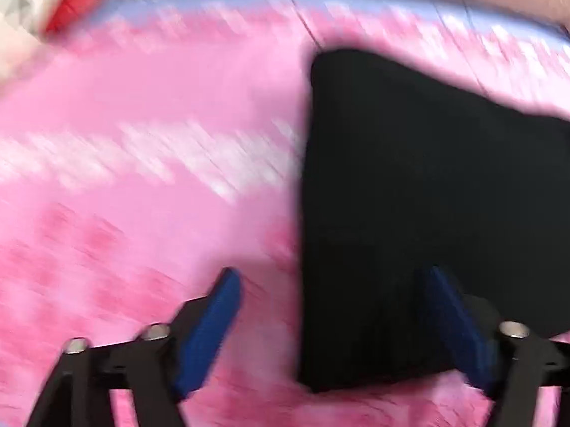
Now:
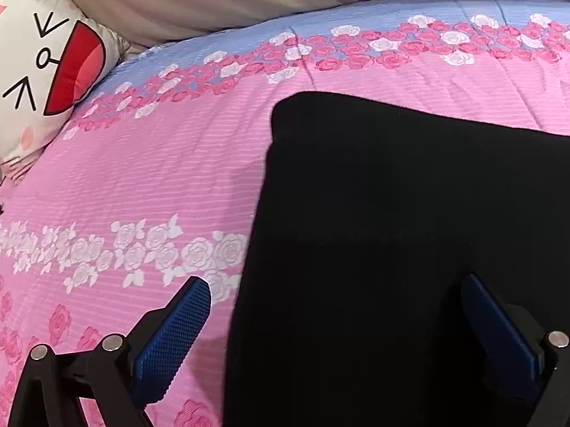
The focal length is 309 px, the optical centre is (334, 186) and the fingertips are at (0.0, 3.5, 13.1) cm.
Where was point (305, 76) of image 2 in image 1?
[310, 40]
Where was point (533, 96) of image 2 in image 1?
[488, 87]
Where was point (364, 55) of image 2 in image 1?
[356, 31]
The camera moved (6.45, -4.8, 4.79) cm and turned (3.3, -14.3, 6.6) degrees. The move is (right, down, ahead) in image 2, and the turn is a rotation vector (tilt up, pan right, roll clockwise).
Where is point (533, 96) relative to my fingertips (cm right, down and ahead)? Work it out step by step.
In image 1: (488, 87)
Lens distortion: too large to triangulate
Depth ≈ 23.2 cm
Right of the camera ≈ 18.4 cm
Down from the camera ≈ -8.3 cm
Offset = (right, down, depth) − fingertips = (18.4, -8.3, 23.2) − (0.0, 3.5, 13.1) = (18.4, -11.8, 10.1) cm
Between the fingers? no
